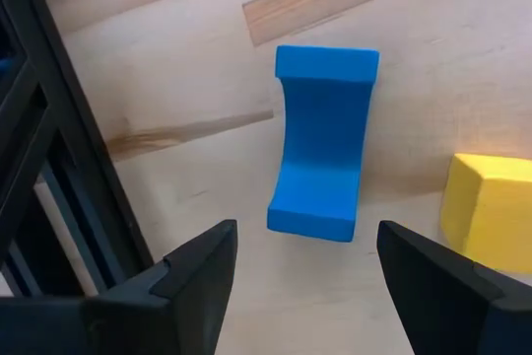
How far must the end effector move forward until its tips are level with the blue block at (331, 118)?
1.8cm

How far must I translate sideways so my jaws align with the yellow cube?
5.9cm to the right

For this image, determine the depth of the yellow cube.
9.3cm

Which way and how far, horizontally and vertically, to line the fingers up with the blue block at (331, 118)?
0.7cm to the right / 3.7cm up

